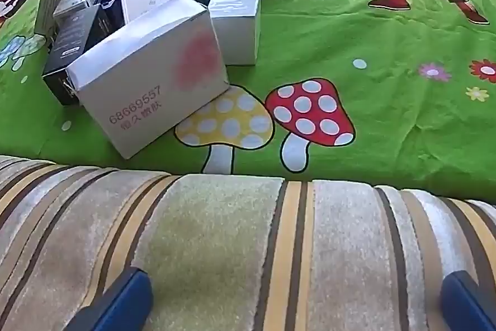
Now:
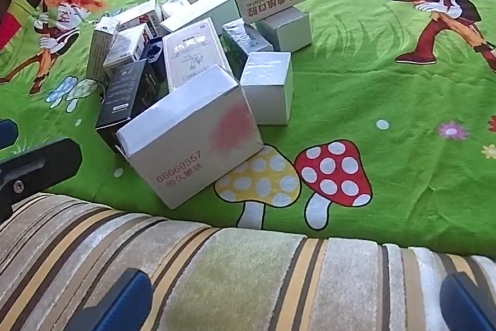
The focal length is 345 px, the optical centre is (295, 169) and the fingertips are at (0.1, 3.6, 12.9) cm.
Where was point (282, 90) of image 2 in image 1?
[251, 24]
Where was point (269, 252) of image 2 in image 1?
[248, 194]
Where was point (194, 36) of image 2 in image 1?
out of view
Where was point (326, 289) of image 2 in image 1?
[326, 234]
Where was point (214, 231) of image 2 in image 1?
[177, 178]
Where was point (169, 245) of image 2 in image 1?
[124, 195]
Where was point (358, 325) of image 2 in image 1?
[371, 278]
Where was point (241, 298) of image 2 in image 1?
[221, 254]
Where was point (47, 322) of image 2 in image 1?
out of view
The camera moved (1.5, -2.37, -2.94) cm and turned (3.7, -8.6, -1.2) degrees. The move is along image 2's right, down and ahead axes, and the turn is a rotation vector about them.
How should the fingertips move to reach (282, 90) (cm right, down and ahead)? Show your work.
Same point in image 1: (251, 24)
Lens distortion: too large to triangulate
Depth ≈ 24.6 cm
Right of the camera = (x − centre x) × depth ÷ focal length = (282 − 295) × 24.6 ÷ 345 = -0.9 cm
Down from the camera = (y − centre y) × depth ÷ focal length = (90 − 169) × 24.6 ÷ 345 = -5.6 cm
From the fingertips = (right, down, depth) − fingertips = (-0.9, -5.6, 24.6) − (0.1, 3.6, 12.9) = (-1.0, -9.2, 11.7) cm
Would closing now pinch that exact spot? no
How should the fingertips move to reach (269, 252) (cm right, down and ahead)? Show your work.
Same point in image 1: (248, 194)
Lens distortion: small
Without the rotation = (248, 194) rotated by (-3.7, 8.6, 1.2) degrees = (299, 216)
Parallax in y = 216 − 252 = -36 px
Pixels from centre = 216 − 169 = 47 px
Depth = (focal length × move down − pixels from centre × move ahead) ÷ parallax = (345 × (-2.37) − 47 × (-2.94)) ÷ (-36) = (-817.65 − (-138.18)) ÷ (-36) = -679.47 ÷ (-36) = 18.9 cm
Right of the camera = (x − centre x) × depth ÷ focal length = (269 − 295) × 18.9 ÷ 345 = -1.4 cm
Down from the camera = (y − centre y) × depth ÷ focal length = (252 − 169) × 18.9 ÷ 345 = 4.5 cm
From the fingertips = (right, down, depth) − fingertips = (-1.4, 4.5, 18.9) − (0.1, 3.6, 12.9) = (-1.5, 0.9, 6.0) cm
Would closing now pinch that exact spot? no
